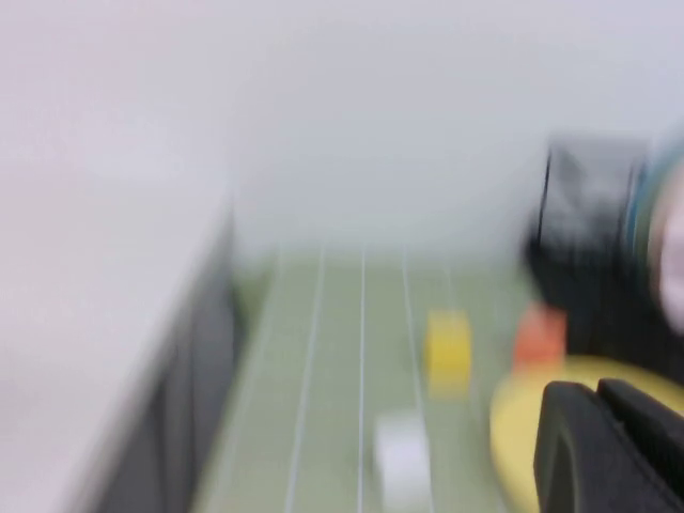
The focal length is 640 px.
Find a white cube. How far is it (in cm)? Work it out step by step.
Pixel: (402, 449)
Edges: (376, 463), (429, 460)
Apparent span = √((429 - 376)² + (463 - 460)²) = 53 px
Actual span ≈ 3.8 cm
Distance from the camera = focal length × actual span / apparent span = 640 × 3.8 / 53 = 45.9 cm
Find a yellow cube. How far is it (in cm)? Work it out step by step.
Pixel: (447, 357)
Edges: (424, 352), (470, 352)
Apparent span = 470 - 424 = 46 px
Actual span ≈ 4.1 cm
Distance from the camera = focal length × actual span / apparent span = 640 × 4.1 / 46 = 57.0 cm
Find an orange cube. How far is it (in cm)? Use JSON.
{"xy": [540, 341], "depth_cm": 60.0}
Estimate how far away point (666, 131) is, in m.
0.786
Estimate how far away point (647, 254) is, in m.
0.674
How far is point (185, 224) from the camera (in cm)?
76.0
